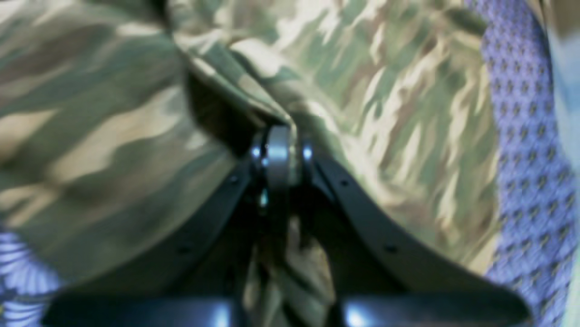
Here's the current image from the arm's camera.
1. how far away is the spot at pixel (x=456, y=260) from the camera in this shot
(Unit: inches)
7.5
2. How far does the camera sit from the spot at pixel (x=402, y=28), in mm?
222
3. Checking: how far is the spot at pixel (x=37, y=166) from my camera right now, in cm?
9.7
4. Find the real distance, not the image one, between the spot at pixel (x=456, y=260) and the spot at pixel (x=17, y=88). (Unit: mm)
277
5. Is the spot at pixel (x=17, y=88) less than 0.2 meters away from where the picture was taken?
yes
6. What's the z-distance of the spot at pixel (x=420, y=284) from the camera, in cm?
4.8
